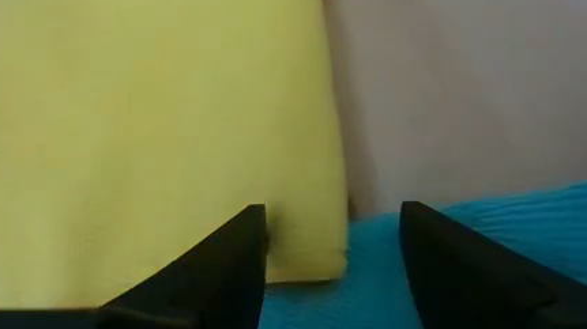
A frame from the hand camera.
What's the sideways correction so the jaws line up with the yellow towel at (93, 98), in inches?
3.3 inches left
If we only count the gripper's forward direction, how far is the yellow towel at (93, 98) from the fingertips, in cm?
6.4 centimetres
